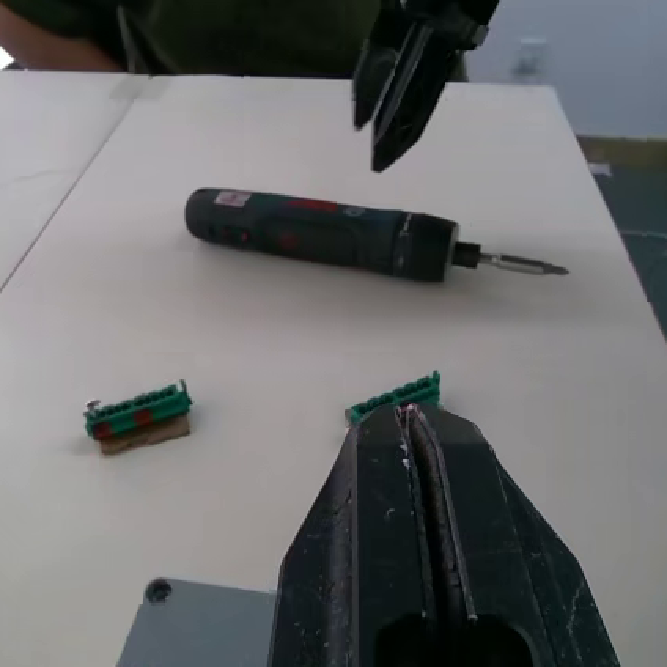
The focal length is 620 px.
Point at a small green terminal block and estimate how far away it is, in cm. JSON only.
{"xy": [109, 420], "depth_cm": 27.7}
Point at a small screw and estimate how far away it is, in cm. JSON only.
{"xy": [158, 590], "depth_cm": 17.5}
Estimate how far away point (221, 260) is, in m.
0.39
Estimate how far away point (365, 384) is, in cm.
31.3
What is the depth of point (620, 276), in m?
0.39
